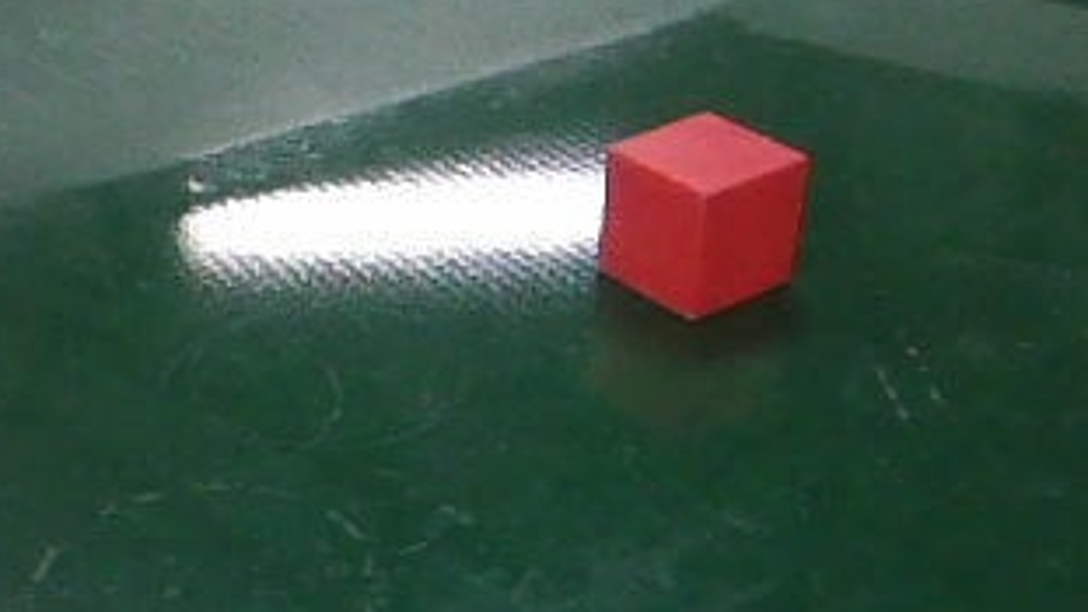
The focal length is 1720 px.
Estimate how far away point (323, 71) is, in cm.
55.9
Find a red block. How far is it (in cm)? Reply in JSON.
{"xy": [704, 197], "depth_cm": 40.5}
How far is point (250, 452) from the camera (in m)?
0.378
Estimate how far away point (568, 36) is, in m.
0.581
